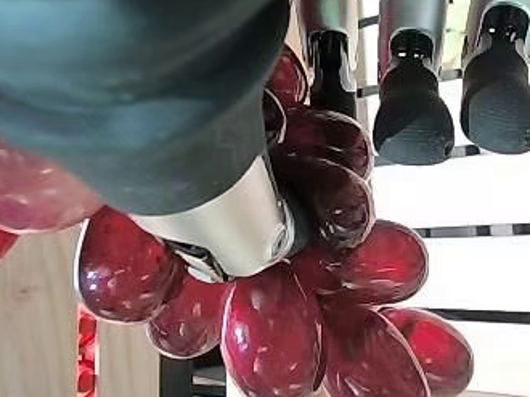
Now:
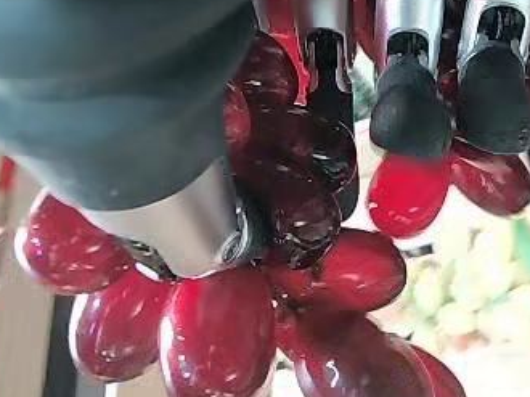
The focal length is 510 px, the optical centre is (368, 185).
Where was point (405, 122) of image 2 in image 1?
moved
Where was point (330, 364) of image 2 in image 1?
moved
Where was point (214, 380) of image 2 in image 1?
moved
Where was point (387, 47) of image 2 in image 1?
on the gripper
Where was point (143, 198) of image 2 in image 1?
on the gripper
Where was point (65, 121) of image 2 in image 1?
on the gripper
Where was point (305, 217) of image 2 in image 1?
moved
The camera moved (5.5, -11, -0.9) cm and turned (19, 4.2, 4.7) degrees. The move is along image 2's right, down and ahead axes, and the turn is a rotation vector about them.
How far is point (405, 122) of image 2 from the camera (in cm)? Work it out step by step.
Same point in image 1: it moved, so can't triangulate
Depth by eye ~ 10.0 cm
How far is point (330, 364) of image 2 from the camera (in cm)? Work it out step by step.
Same point in image 1: it moved, so can't triangulate
Depth by eye ~ 10.2 cm
